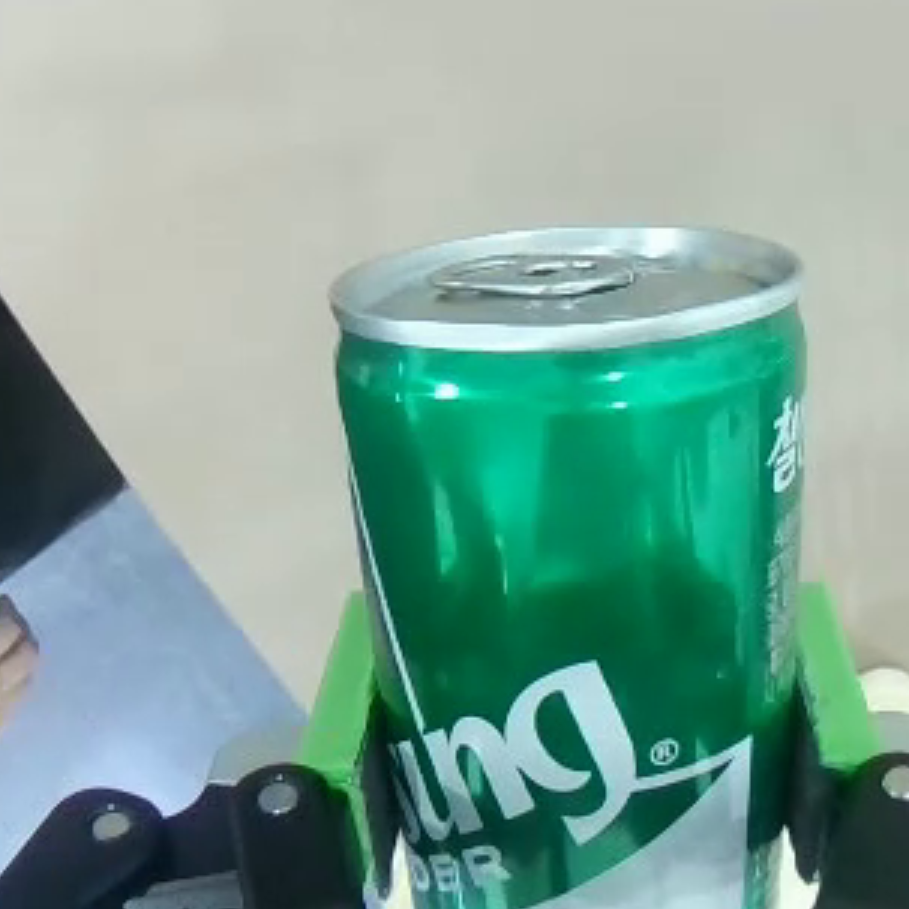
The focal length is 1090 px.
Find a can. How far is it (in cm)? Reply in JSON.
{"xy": [574, 400], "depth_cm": 9.7}
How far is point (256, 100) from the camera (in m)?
0.362
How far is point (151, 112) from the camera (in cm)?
36.9
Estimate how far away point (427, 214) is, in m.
0.368
